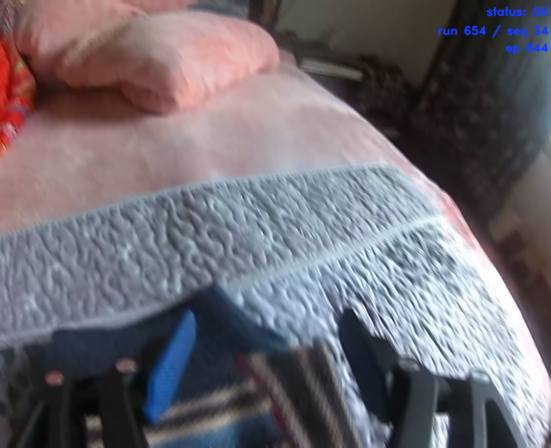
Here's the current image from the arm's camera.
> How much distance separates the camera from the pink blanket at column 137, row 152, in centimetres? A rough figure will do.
37 cm
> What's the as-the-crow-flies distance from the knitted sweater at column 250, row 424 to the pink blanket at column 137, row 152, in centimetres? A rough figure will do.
40 cm
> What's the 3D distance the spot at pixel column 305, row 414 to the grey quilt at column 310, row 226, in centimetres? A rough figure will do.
24 cm
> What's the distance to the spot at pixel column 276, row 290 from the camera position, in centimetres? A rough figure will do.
28 cm
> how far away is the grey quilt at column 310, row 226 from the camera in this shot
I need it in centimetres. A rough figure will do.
35 cm
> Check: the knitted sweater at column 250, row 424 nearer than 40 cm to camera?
yes
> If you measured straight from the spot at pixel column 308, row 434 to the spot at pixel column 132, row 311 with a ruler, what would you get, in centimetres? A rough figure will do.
20 cm
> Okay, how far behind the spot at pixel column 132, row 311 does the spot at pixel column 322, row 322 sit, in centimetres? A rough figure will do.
4 cm
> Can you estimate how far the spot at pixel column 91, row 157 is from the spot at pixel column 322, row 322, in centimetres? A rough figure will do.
42 cm
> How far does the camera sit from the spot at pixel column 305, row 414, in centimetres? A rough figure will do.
17 cm
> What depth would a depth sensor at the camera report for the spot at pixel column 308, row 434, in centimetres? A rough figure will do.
16 cm
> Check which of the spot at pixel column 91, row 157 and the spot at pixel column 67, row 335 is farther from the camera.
the spot at pixel column 91, row 157
